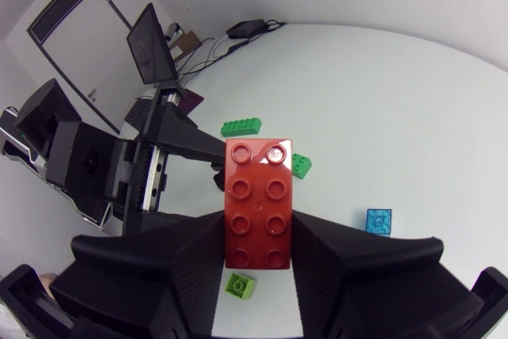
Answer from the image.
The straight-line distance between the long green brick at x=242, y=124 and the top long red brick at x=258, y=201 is 38.7 cm.
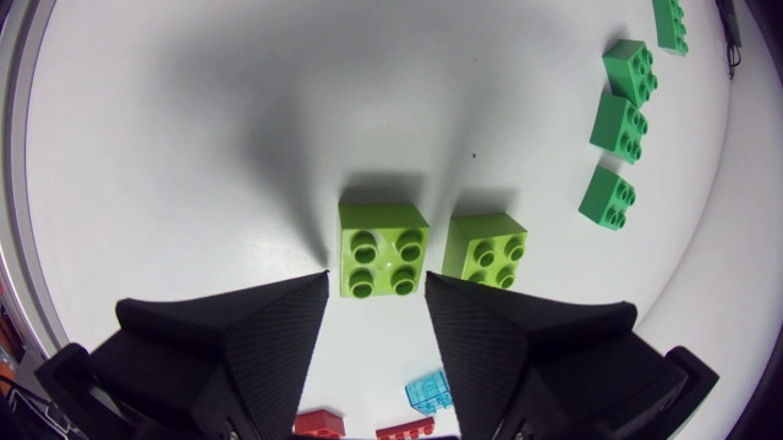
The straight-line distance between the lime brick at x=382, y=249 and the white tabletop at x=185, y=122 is 8.6 cm.
